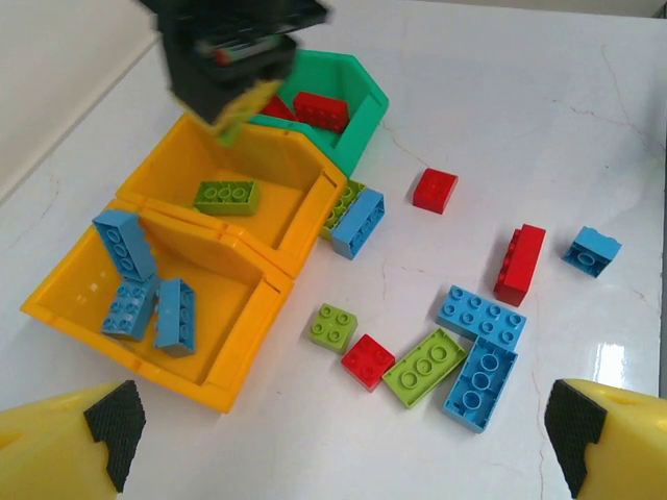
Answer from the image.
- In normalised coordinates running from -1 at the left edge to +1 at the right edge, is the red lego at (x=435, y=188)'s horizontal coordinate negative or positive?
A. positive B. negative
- A
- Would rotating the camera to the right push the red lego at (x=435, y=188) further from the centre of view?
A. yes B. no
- B
